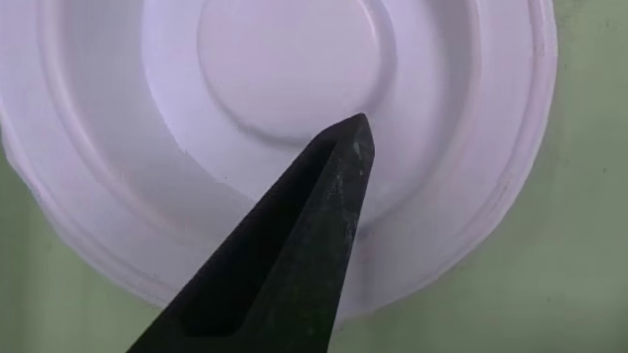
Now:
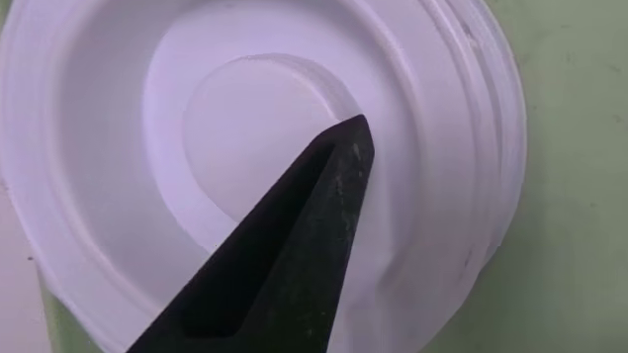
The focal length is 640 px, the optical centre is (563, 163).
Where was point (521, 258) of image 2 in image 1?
[524, 217]
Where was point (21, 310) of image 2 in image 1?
out of view
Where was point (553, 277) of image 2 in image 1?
[553, 240]
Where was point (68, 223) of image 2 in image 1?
[47, 100]
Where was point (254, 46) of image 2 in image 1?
out of view
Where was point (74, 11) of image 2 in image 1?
out of view
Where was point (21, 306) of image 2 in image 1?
out of view
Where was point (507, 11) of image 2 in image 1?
out of view
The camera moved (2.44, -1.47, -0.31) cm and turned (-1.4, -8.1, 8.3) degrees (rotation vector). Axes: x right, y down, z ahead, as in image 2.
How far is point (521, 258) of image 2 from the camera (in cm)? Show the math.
In image 1: (524, 217)
Lens distortion: small
With the camera's turn undone = (524, 217) rotated by (1.4, 8.1, -8.3) degrees = (621, 200)
Shift in x = 621 − 521 = 100 px
Pixels from centre = 621 − 563 = 58 px
Depth = (focal length × move right − pixels from centre × move ahead) / shift = (640 × 2.44 − 58 × (-0.31)) / 100 = (1561.6 − (-17.98)) / 100 = 1579.58 / 100 = 15.8 cm
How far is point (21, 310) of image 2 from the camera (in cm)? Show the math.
In image 1: out of view, so can't triangulate
Depth by eye ≈ 18.0 cm
